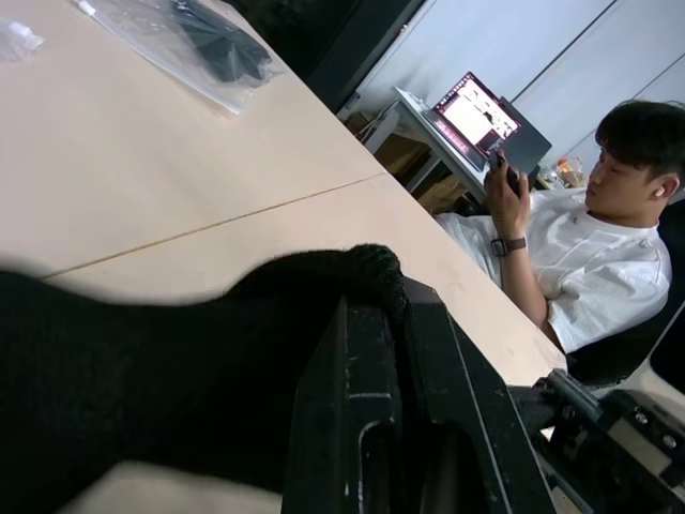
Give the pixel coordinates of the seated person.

column 599, row 246

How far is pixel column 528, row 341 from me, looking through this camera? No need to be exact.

23 in.

